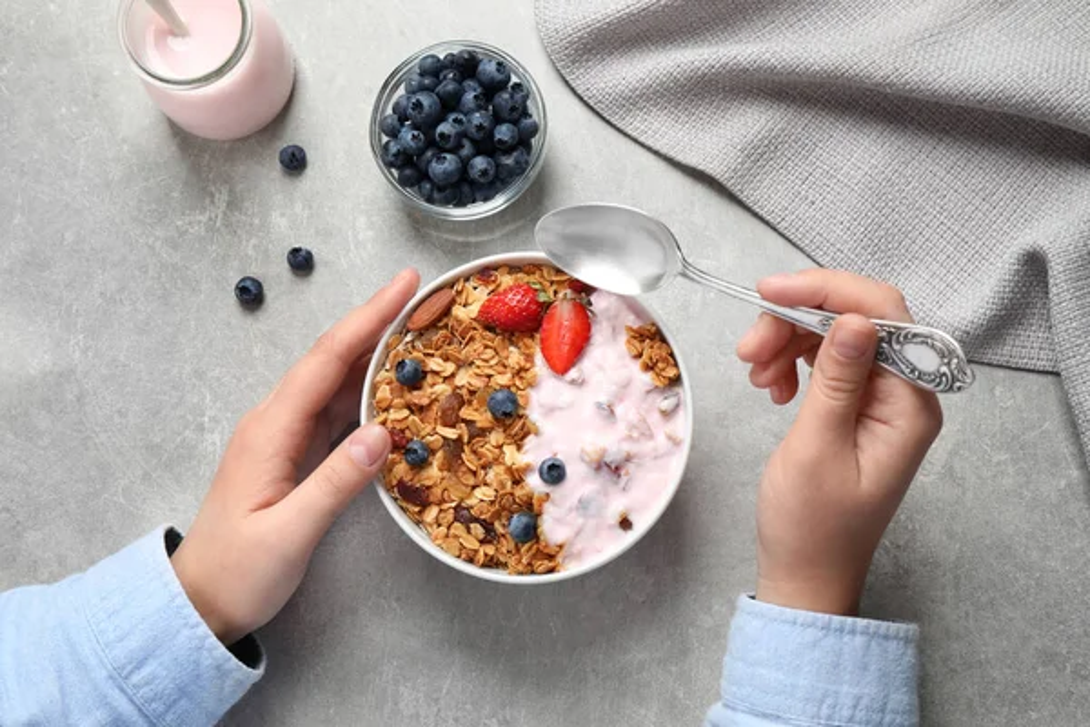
**How long does the sliced strawberry at (x=565, y=335) measure from end to end?
A: 1.3 inches
B: 4.2 inches
C: 2.3 inches**
A

**Estimate depth: the glass bowl at (x=398, y=89).
A: 30.9 inches
B: 16.2 inches**
A

**So how far away from us is the metal spoon in this picture?
A: 28.5 inches
B: 13.4 inches**
A

**Say how far the glass bowl at (x=398, y=89) is from the metal spoon at (x=662, y=258).
A: 6.4 inches
B: 4.3 inches**
A

**Judging by the image, how wide do you think the glass bowl at (x=398, y=89) is?
A: 2.3 inches
B: 3.3 inches**
B

**What is the real-world size of the metal spoon at its longest?
A: 3.0 inches
B: 4.9 inches
C: 13.1 inches
D: 8.1 inches**
D

**Hey, how wide's the sliced strawberry at (x=565, y=335)?**
0.8 inches

**Let's figure out how wide the white ceramic bowl at (x=418, y=529) is.
A: 11.9 inches
B: 2.7 inches
C: 5.6 inches**
C

